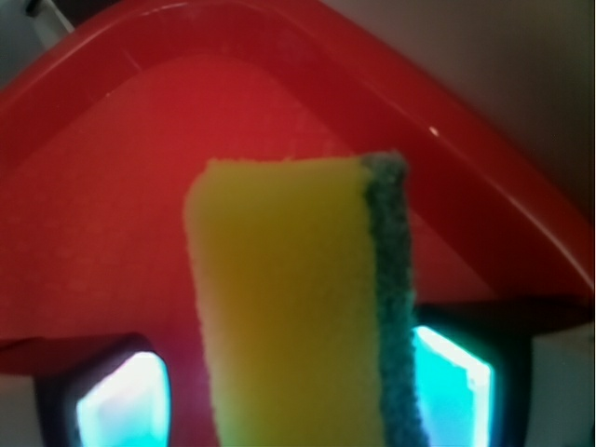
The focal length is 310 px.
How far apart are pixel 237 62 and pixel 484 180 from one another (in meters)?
0.079

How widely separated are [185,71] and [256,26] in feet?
0.088

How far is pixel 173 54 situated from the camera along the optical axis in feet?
0.324

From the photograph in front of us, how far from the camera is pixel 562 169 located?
7.2 centimetres

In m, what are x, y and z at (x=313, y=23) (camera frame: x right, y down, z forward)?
(0.008, -0.057, 0.083)

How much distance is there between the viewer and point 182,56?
0.325 feet

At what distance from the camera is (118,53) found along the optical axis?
0.094 m

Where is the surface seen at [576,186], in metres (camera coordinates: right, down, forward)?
(0.074, -0.011, 0.071)

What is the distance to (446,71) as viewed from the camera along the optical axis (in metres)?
0.083

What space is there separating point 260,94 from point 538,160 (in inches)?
3.07

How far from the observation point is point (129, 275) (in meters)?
0.081

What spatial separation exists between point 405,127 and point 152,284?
7.6cm

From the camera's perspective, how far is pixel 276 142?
87 mm

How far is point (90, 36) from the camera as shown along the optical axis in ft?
0.290

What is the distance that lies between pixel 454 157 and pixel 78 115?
11.4cm

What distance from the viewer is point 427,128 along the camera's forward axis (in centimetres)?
7.3

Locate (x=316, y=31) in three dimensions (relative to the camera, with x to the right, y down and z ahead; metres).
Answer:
(0.009, -0.054, 0.082)

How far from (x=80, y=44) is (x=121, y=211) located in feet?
0.180
